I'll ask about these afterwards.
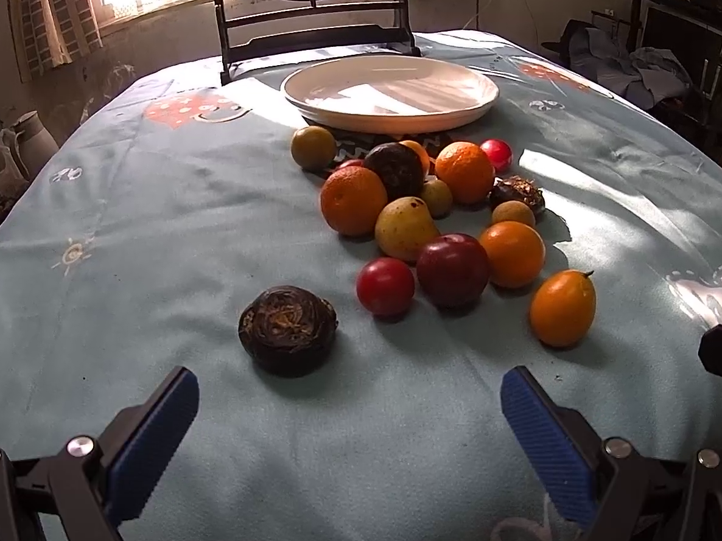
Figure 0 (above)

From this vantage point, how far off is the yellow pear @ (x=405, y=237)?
208mm.
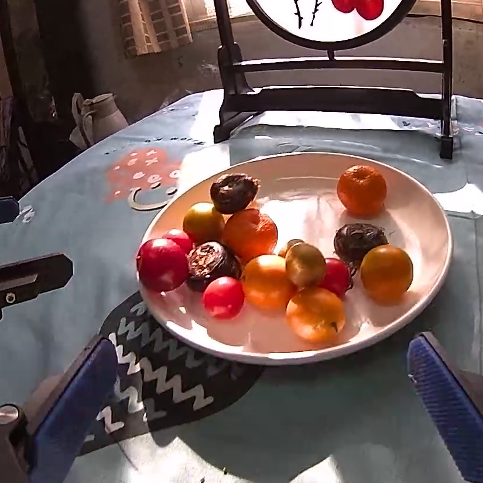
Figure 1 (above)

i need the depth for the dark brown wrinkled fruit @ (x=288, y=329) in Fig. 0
168mm.
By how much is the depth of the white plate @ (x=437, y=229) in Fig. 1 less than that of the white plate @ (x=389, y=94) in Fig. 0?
168mm.
